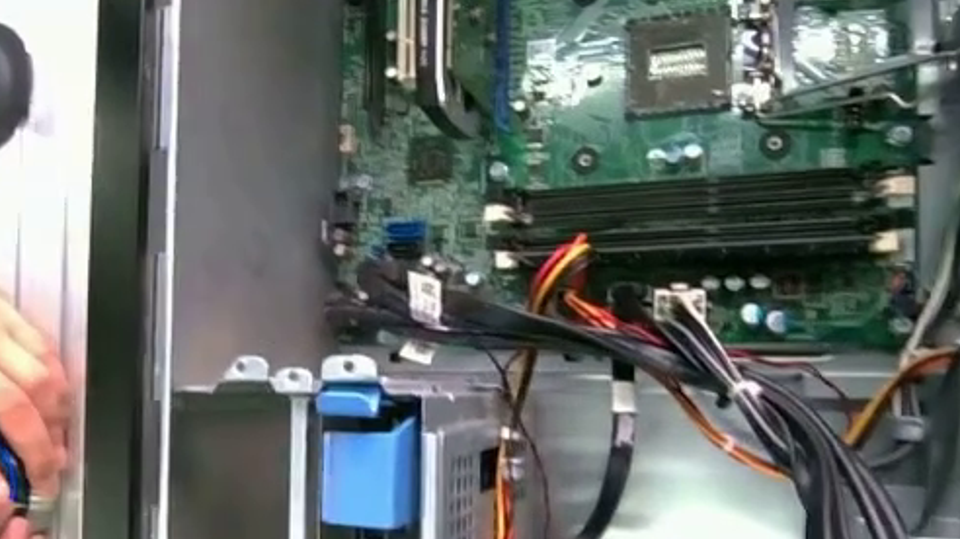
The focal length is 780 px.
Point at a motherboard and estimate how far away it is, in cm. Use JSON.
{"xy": [666, 71], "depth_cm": 32.2}
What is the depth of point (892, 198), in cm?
28.6
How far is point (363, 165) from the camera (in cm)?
37.5
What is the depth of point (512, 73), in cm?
34.9
